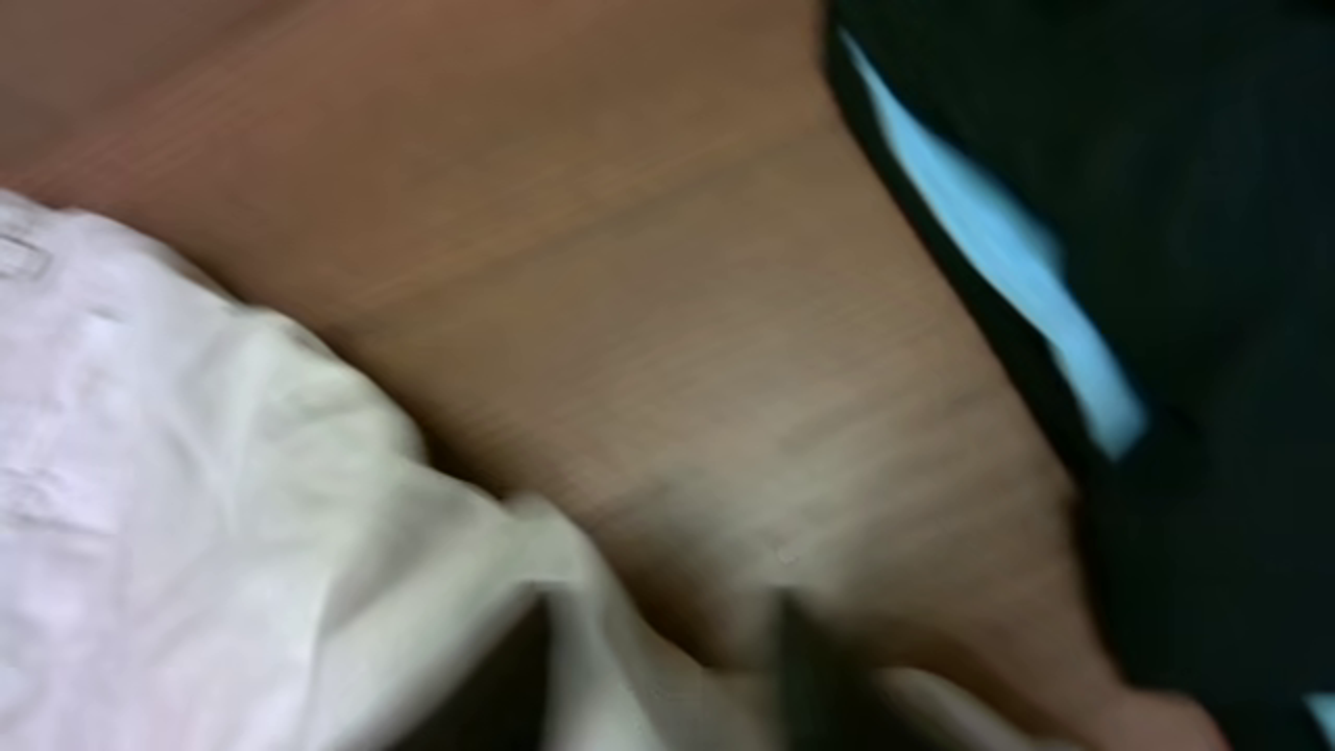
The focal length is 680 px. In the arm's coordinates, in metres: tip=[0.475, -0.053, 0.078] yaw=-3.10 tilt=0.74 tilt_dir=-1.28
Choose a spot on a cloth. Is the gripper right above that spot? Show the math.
Cloth: at (265, 583)
Where the gripper would land: (736, 597)
Gap right in the image ≈ -0.123 m
Gap up in the image ≈ 0.002 m
Image right, in the arm's axes = (cos(yaw), sin(yaw)) = (cos(-3.10), sin(-3.10)) = (-0.999, -0.042)
Image up, in the arm's axes = (-sin(yaw), cos(yaw)) = (0.042, -0.999)
Move = gap right × image right + gap up × image up = -0.123 × (-0.999, -0.042) + 0.002 × (0.042, -0.999) = (0.123, 0.003) m
Target = tip + move = (0.475, -0.053) + (0.123, 0.003) = (0.598, -0.050) m
Distance to move = √(0.123² + 0.003²) = 0.123 m
Lined up (within 0.02 m)? 0.123 ≥ 0.02, so no
